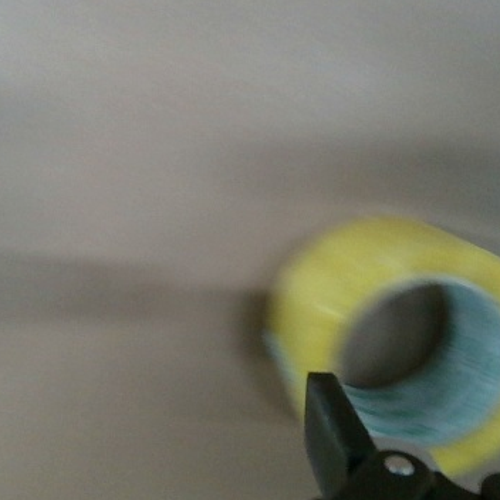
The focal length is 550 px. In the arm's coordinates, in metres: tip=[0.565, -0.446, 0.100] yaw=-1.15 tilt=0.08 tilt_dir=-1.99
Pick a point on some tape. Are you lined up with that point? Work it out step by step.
Tape: at (476, 397)
Spot straight below the gripper: (146, 293)
Error right in the picture ≈ 0.147 m
Error up in the picture ≈ -0.045 m
Picture right, in the arm's axes = (cos(yaw), sin(yaw)) = (cos(-1.15), sin(-1.15)) = (0.408, -0.913)
Picture up, in the arm's axes = (-sin(yaw), cos(yaw)) = (0.913, 0.408)
Move = error right * picture right + error up * picture up = 0.147 * (0.408, -0.913) + (-0.045) * (0.913, 0.408) = (0.019, -0.153) m
Target = tip + move = (0.565, -0.446) + (0.019, -0.153) = (0.584, -0.599) m
Distance to move = sqrt(0.019^2 + (-0.153)^2) = 0.154 m
Lined up (within 0.02 m)? 0.154 >= 0.02, so no
